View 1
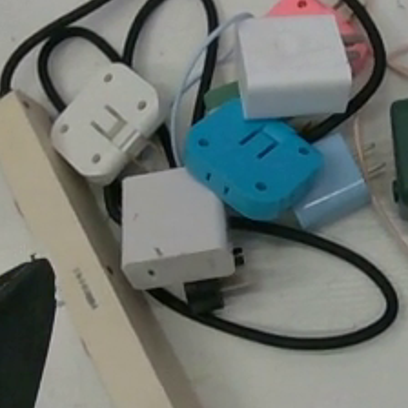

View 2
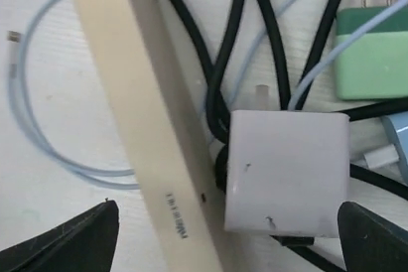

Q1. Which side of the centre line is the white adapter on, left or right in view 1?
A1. Left

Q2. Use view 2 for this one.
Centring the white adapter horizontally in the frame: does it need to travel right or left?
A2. Left

